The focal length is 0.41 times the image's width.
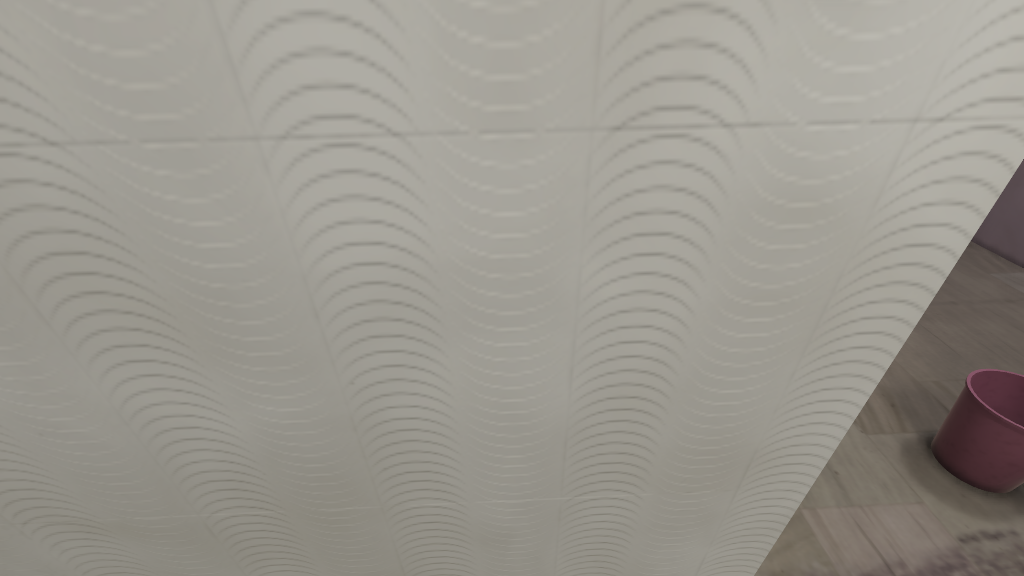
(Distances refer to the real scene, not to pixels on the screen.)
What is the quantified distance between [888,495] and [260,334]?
5.565 feet

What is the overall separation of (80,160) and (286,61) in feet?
0.721

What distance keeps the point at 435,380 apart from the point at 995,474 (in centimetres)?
167.9

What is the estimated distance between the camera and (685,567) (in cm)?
89.6

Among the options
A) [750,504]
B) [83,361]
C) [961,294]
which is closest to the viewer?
[83,361]

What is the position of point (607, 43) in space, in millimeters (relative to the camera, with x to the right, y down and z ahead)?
(78, -200, 358)

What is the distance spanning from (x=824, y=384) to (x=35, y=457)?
111.4 cm

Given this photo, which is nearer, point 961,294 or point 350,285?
point 350,285

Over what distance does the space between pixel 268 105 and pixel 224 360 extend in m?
0.325

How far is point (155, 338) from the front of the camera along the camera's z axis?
0.510 m

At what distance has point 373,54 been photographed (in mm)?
355

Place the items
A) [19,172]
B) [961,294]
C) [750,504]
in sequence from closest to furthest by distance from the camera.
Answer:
[19,172] < [750,504] < [961,294]

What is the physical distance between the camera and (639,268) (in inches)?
18.97

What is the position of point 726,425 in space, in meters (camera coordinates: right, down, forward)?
(0.315, 0.202, 0.642)

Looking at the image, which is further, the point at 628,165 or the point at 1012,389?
the point at 1012,389

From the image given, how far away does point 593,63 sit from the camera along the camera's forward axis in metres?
0.365

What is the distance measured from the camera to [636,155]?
41.1 centimetres

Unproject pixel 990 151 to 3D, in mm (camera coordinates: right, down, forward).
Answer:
(463, -132, 422)

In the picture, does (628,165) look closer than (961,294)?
Yes

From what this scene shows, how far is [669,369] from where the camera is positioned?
0.572 meters

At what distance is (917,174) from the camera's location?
1.419 ft

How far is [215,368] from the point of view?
54.0cm

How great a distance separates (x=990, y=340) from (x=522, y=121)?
8.183 feet
